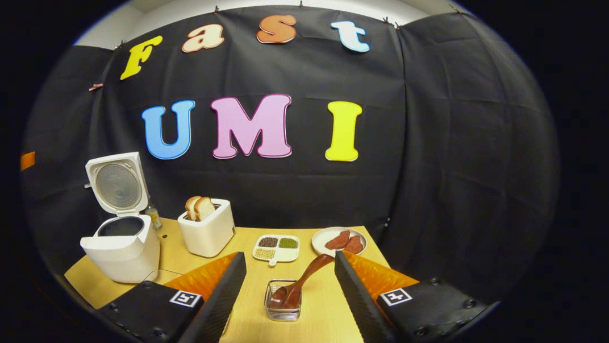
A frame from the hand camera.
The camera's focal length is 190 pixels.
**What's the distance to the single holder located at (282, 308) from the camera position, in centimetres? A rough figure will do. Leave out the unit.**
26

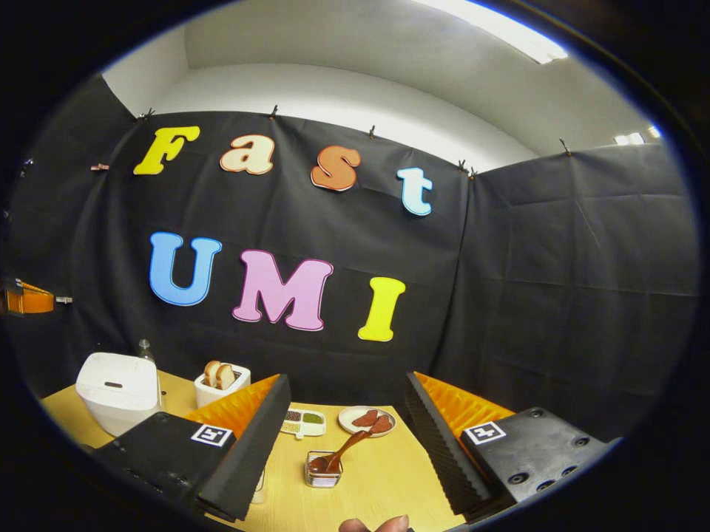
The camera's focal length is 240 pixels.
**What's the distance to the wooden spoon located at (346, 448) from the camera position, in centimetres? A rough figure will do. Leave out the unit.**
37

